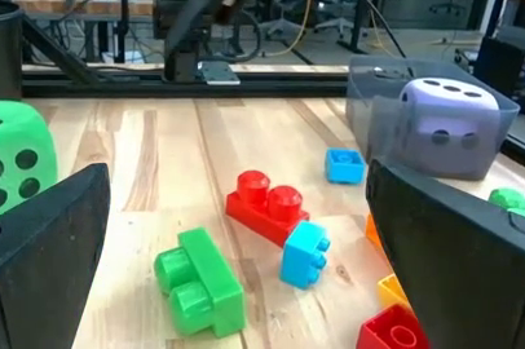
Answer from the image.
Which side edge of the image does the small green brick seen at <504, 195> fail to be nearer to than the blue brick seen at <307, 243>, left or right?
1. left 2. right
1. left
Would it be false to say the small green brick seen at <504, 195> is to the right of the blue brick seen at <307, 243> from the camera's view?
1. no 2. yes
1. no
